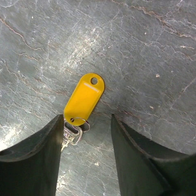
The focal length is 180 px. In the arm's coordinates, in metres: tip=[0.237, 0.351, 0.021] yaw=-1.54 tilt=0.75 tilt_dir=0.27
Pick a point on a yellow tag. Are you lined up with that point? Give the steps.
Yellow tag: pixel (84, 99)
Spot straight below the gripper: (87, 118)
Error right in the image ≈ -0.002 m
Error up in the image ≈ 0.017 m
Image right, in the arm's axes = (cos(yaw), sin(yaw)) = (cos(-1.54), sin(-1.54)) = (0.031, -1.000)
Image up, in the arm's axes = (-sin(yaw), cos(yaw)) = (1.000, 0.031)
Move = error right × image right + error up × image up = -0.002 × (0.031, -1.000) + 0.017 × (1.000, 0.031) = (0.017, 0.003) m
Goal = tip + move = (0.237, 0.351) + (0.017, 0.003) = (0.254, 0.354) m
Distance to move = √(0.017² + 0.003²) = 0.017 m
Lined up (within 0.02 m)? 0.017 < 0.02, so yes
